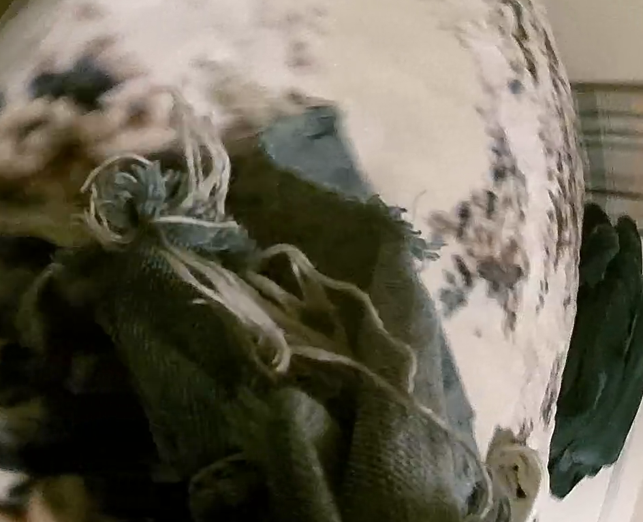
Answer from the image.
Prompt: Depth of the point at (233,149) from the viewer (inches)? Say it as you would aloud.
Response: Six inches

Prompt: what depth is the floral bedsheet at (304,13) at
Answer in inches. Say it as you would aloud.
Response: Seven inches

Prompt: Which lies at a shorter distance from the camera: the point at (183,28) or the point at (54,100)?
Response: The point at (54,100)

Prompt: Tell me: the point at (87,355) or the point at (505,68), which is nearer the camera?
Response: The point at (87,355)

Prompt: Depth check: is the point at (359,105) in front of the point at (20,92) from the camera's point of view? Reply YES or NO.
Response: NO

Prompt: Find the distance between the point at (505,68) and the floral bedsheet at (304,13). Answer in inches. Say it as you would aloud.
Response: Eleven inches

